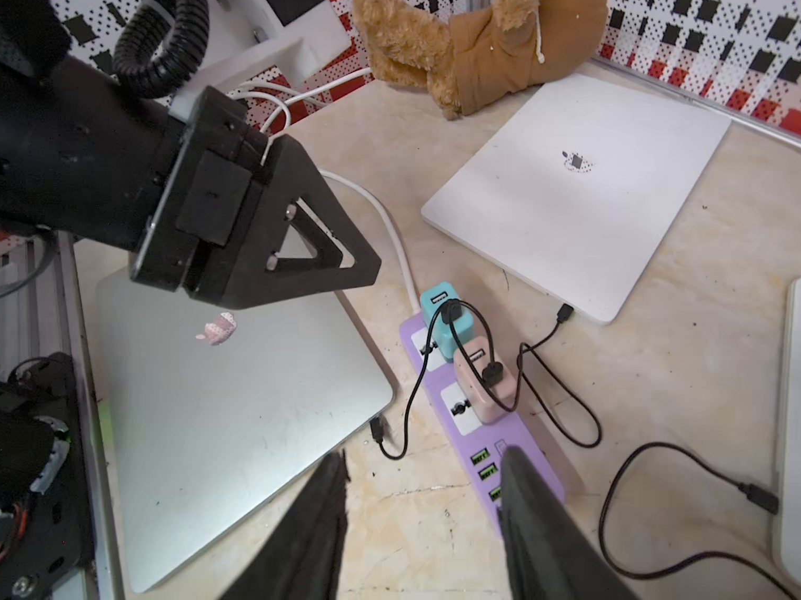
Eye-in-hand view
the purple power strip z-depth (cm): 24
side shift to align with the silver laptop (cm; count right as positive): -16
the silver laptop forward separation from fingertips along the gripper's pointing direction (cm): 16
